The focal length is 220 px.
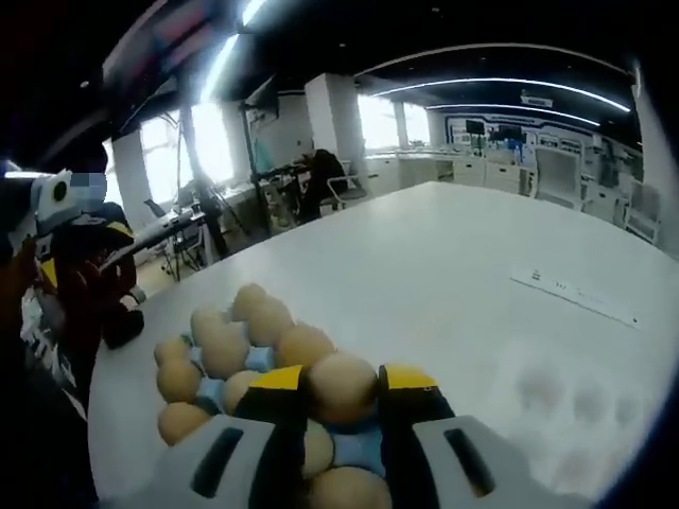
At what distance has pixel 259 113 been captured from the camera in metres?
1.306

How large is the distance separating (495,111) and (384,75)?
344.2 centimetres

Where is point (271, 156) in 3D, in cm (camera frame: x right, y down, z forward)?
(-52.4, -77.6, 145.1)

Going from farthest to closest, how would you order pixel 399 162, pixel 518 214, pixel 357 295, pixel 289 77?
pixel 289 77, pixel 399 162, pixel 518 214, pixel 357 295

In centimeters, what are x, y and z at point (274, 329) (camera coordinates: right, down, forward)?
(-5.3, 5.2, 16.3)

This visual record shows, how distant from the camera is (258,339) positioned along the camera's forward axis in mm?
163

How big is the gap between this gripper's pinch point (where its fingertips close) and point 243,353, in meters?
0.085

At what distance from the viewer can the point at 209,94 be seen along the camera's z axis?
2.687 m

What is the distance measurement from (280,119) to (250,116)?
307.4cm

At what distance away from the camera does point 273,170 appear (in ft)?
4.884

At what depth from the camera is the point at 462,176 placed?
210.3 cm

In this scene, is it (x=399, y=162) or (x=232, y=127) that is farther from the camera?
(x=232, y=127)

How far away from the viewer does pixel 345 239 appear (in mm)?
418

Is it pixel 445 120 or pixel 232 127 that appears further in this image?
pixel 445 120

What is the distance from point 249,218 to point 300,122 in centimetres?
336.7

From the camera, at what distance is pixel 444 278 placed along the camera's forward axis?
0.855 feet

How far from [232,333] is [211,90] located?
4.499 meters

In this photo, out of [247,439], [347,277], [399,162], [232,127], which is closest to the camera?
[247,439]

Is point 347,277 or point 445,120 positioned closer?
point 347,277

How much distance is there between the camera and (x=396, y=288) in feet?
0.851

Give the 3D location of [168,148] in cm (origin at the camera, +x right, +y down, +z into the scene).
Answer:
(-318.1, -206.6, 274.9)

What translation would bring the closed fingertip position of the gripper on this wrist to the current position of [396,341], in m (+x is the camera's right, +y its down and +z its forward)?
(0.037, 0.017, 0.061)

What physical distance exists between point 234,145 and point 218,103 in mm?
1017

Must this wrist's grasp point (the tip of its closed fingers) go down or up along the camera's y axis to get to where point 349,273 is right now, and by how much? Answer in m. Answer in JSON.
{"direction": "up", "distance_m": 0.040}

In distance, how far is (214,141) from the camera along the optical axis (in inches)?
128.10

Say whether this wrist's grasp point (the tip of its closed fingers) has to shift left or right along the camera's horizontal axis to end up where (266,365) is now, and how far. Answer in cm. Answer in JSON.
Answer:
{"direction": "left", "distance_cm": 6.5}
